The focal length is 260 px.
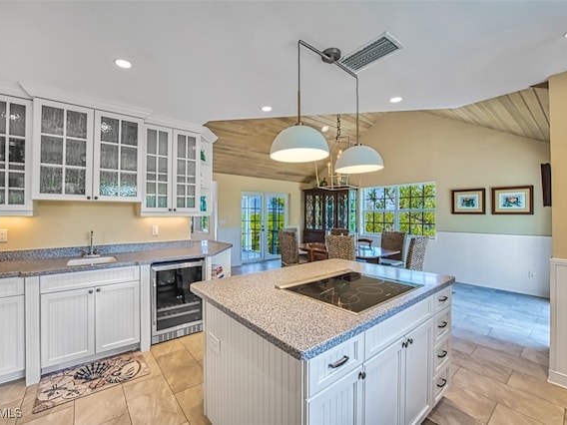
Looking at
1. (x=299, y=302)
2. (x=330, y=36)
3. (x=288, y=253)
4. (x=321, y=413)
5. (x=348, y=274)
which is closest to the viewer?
(x=321, y=413)

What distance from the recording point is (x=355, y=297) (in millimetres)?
1574

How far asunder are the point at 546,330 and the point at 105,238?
525 centimetres

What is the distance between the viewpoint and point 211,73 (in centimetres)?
213

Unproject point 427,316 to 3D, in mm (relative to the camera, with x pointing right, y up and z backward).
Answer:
(936, -680, -1759)

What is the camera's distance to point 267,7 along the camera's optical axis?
145 cm

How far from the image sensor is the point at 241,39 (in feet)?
5.59

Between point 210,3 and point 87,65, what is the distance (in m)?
1.24

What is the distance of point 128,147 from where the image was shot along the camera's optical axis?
9.17 feet

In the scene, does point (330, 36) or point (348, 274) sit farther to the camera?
point (348, 274)

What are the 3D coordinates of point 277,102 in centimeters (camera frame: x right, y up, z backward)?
(-7, 114, -273)

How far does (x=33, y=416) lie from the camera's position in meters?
1.73

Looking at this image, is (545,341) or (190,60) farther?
(545,341)

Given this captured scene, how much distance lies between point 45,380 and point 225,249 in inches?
76.6

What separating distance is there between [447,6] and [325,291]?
1.77 meters

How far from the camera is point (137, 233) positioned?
3136 mm

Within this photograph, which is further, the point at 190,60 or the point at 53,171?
the point at 53,171

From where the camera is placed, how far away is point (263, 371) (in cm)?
122

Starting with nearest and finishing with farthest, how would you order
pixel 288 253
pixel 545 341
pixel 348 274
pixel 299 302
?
pixel 299 302
pixel 348 274
pixel 545 341
pixel 288 253

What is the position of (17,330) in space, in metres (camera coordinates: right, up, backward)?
(-2.10, -0.93, -1.98)

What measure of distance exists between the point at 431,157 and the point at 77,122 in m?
6.18

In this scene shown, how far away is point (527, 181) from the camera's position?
4.73 meters

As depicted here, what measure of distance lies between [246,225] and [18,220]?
498 cm
